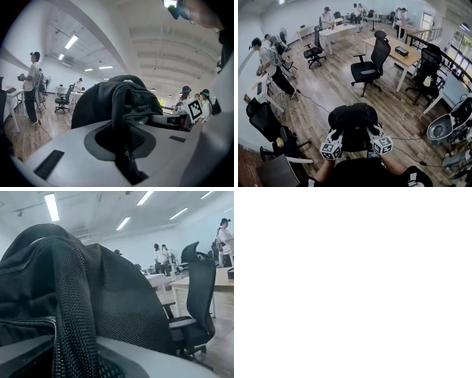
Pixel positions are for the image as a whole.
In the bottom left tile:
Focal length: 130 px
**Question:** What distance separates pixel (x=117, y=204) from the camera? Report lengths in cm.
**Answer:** 499.6 centimetres.

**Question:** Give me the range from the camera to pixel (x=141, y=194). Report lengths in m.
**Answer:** Pixel (x=141, y=194) sits about 4.861 metres away.

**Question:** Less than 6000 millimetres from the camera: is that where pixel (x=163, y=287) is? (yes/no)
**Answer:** Yes.

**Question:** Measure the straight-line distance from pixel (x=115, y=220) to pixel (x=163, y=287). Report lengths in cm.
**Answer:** Just about 475.2 centimetres.

